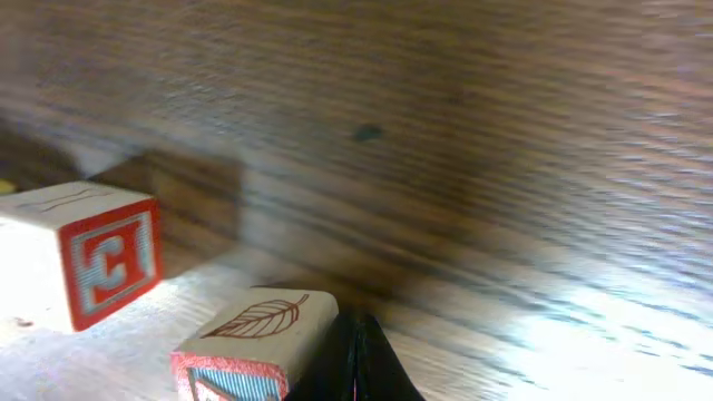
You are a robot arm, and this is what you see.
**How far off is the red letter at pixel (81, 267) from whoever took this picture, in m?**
Its depth is about 0.09 m.

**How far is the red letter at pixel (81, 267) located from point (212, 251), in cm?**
Around 3 cm, point to point.

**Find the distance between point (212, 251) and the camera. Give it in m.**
0.11 m, roughly.

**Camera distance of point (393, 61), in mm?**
Point (393, 61) sits about 80 mm away.

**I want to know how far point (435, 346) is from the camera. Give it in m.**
The depth is 0.09 m.

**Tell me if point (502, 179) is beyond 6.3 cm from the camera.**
Yes

